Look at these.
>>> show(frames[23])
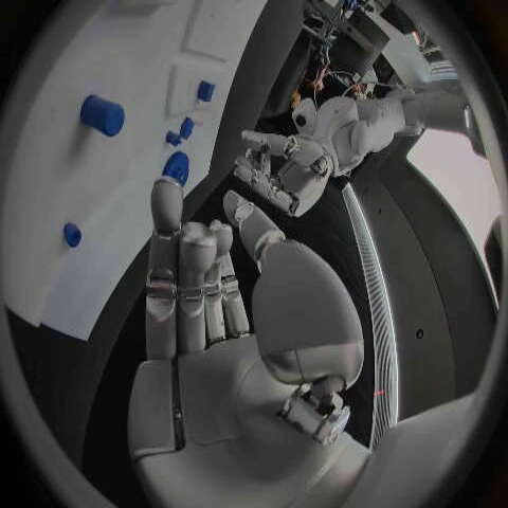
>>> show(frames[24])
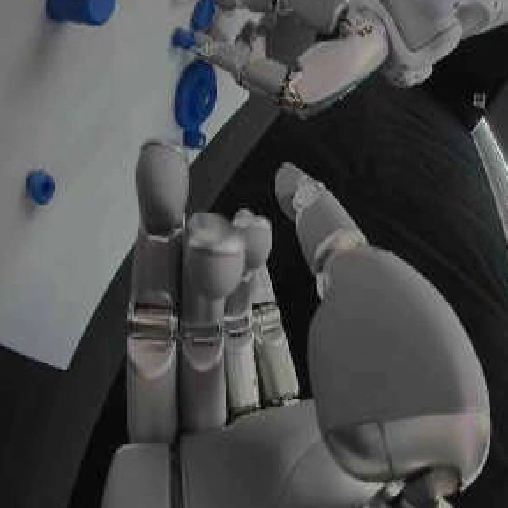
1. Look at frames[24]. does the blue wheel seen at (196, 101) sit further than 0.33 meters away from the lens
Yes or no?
No.
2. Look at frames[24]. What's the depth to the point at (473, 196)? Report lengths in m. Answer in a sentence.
Seen from the camera, the point at (473, 196) lies at a depth of 1.23 meters.
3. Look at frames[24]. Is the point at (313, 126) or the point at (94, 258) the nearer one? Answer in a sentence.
Between the point at (313, 126) and the point at (94, 258), the lens is nearest to the point at (94, 258).
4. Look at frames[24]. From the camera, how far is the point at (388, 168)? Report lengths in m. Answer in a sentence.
Along the camera's viewing axis, the point at (388, 168) is 1.08 meters out.
